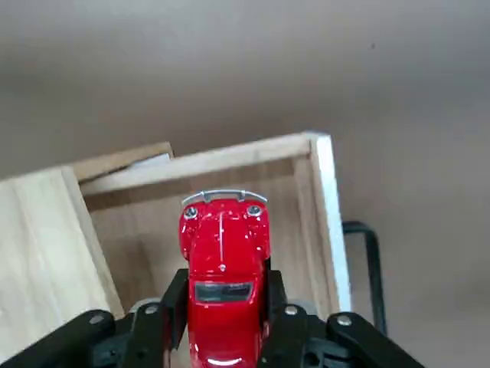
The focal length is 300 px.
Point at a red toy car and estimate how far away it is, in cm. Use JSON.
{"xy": [225, 247], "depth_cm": 13.4}
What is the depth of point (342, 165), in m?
0.37
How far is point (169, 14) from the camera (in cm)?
34.3
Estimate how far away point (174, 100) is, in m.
0.36
